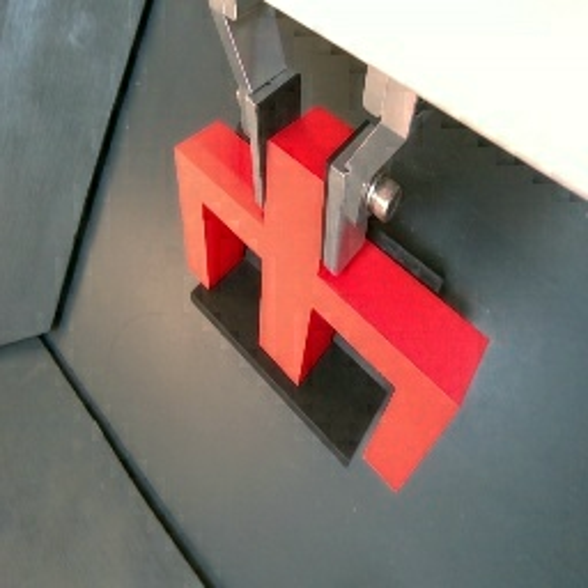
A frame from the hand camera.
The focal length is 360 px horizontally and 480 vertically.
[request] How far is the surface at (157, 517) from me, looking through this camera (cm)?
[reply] About 28.7 centimeters from the camera.
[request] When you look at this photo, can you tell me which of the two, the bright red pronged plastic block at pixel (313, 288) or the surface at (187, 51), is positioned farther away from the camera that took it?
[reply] The surface at (187, 51) is the farther one.
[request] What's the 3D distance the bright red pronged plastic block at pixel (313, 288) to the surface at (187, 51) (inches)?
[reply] Estimated: 7.6 inches.
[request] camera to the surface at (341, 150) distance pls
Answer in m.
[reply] Roughly 0.114 meters from the viewpoint.
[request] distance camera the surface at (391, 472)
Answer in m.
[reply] 0.165 meters from the camera.
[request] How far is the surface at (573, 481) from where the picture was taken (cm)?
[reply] Roughly 17.4 centimeters from the viewpoint.
